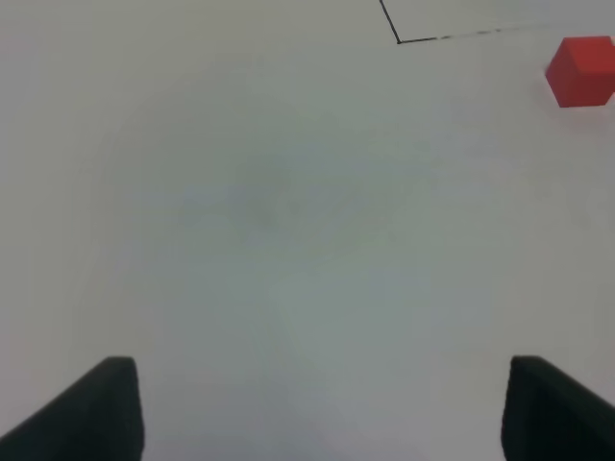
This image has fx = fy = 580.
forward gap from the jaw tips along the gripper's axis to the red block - 0.349 m
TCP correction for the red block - right: 0.199 m, up: 0.017 m
